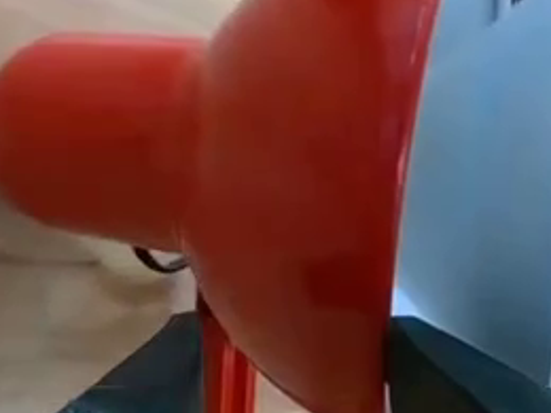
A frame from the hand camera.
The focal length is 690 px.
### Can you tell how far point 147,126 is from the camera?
152 mm.

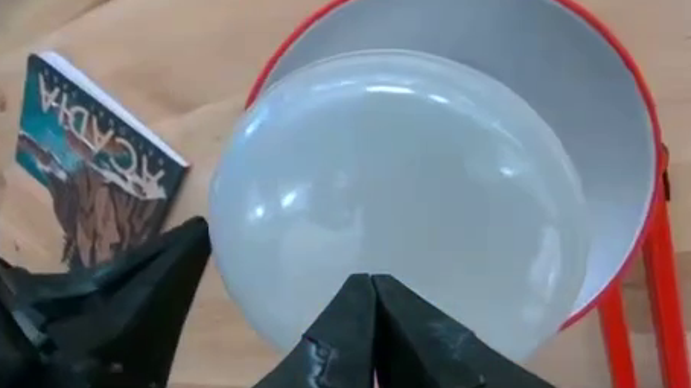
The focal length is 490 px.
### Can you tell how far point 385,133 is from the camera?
116 mm.

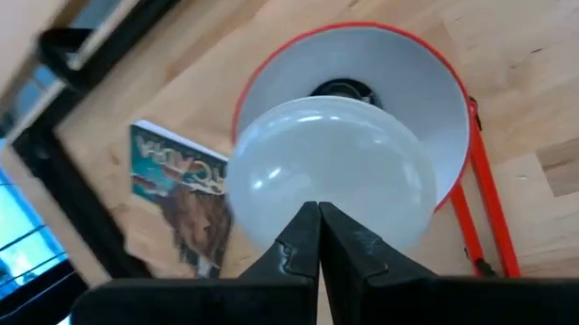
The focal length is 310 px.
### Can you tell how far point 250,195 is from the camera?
136 mm.

